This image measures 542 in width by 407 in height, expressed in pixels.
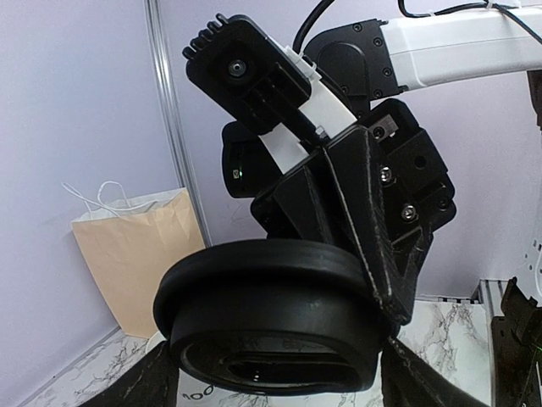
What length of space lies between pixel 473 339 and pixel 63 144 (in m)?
0.838

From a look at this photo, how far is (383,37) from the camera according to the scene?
16.0 cm

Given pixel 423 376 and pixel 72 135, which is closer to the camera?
pixel 423 376

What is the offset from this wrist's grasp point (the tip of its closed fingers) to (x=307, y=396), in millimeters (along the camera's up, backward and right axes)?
(-214, -255, 44)

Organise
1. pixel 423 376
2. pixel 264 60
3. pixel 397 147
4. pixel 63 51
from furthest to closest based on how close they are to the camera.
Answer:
pixel 63 51
pixel 397 147
pixel 264 60
pixel 423 376

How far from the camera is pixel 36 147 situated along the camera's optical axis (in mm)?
410

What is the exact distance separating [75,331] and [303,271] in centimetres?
64.9

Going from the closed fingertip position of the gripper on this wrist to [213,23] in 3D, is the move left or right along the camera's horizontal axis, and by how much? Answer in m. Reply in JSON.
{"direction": "left", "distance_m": 0.026}

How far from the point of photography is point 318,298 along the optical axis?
66 mm

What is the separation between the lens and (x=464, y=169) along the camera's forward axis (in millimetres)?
434

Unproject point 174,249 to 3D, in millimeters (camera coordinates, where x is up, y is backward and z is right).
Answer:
(-62, -418, -156)

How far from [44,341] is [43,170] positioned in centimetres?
34.7

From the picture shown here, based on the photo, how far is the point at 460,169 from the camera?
43.8 cm

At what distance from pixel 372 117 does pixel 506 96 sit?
425 mm

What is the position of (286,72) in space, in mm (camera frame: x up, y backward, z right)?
(58, -112, 4)

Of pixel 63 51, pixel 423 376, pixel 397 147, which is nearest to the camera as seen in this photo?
pixel 423 376

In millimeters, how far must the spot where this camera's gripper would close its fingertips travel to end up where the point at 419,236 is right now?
78

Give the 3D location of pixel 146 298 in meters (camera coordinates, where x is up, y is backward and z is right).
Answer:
(-0.155, -0.451, -0.229)

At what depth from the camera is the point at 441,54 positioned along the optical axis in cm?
16.0

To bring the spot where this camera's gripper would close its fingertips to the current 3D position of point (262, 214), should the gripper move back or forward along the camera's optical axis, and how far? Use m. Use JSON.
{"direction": "forward", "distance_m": 0.053}

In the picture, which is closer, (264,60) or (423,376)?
(423,376)

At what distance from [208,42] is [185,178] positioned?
68.7cm

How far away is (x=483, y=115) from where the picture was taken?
0.383 metres

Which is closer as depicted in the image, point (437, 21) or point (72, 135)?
point (437, 21)

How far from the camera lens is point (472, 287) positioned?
1.637ft

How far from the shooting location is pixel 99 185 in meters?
0.543

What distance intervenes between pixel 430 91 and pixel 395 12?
15.2cm
